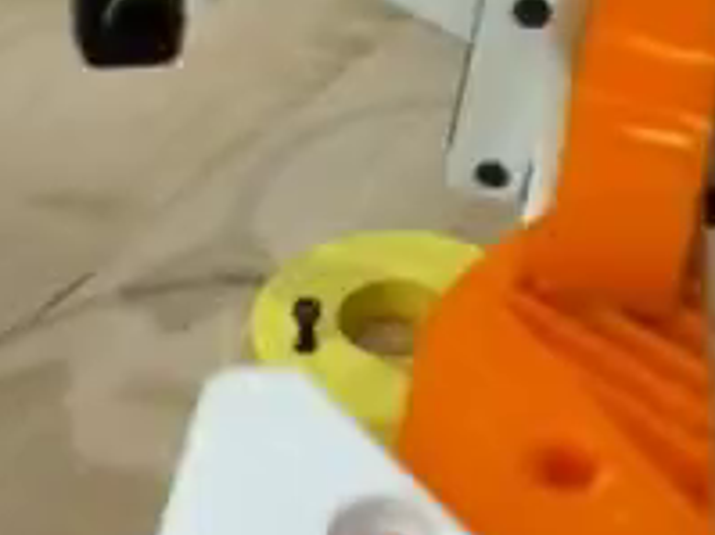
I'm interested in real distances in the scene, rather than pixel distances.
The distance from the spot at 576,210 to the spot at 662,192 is 12 mm.
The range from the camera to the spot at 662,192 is 170 mm.
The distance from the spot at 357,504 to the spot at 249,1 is 502 mm.
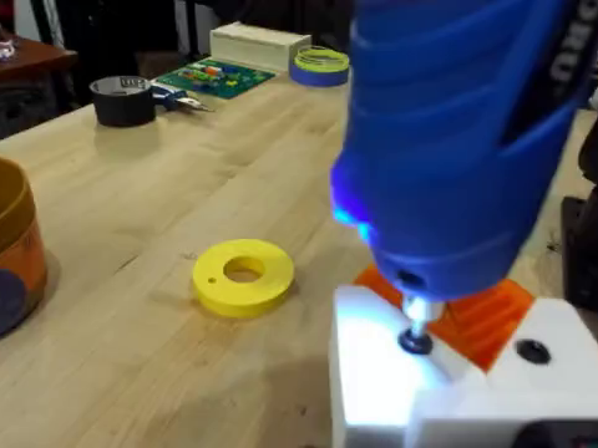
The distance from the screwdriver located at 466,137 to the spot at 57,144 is 638 mm.
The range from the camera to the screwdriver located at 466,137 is 100 mm.
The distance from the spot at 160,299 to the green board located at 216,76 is 590 mm.
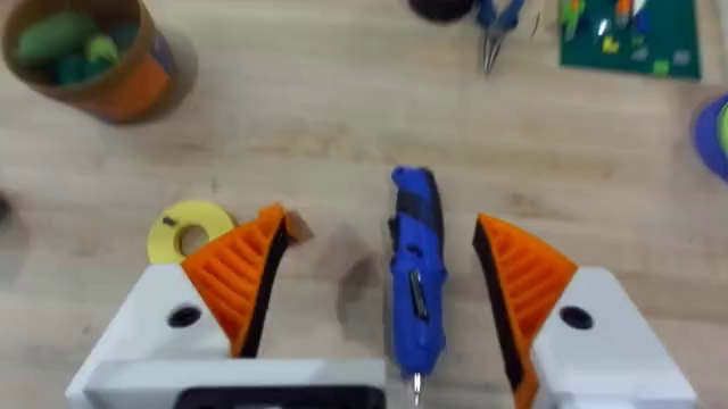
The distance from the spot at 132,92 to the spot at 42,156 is 147 mm.
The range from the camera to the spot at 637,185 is 458 mm.
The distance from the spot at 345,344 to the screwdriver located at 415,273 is 105 mm.
